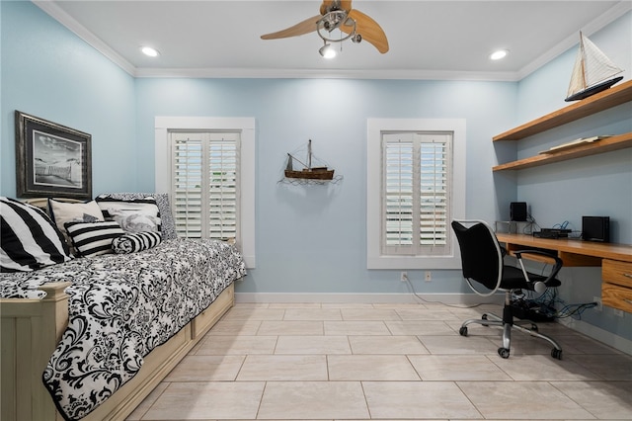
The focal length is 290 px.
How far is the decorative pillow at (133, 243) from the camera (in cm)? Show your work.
Opposite edges: (111, 246), (161, 237)
Physical span ≈ 36.6 cm
Span in the image = √((161 - 111)² + (246 - 237)²) = 51 px
Distance = focal length · physical span / span in the image = 290 · 36.6 / 51 = 208.1 cm
